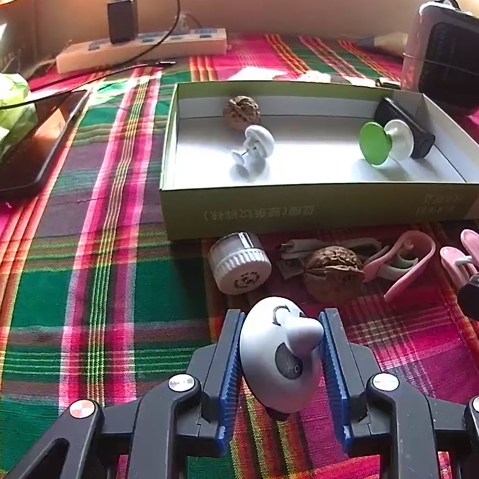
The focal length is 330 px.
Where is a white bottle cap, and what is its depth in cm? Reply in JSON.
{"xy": [241, 266], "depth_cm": 14.4}
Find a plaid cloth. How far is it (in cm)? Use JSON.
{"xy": [19, 312], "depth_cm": 13.4}
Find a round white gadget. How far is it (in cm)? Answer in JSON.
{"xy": [280, 358], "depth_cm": 9.7}
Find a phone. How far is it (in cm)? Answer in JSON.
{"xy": [19, 165], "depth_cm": 19.8}
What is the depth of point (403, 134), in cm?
23.9
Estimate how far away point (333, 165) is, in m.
0.243
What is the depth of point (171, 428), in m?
0.061
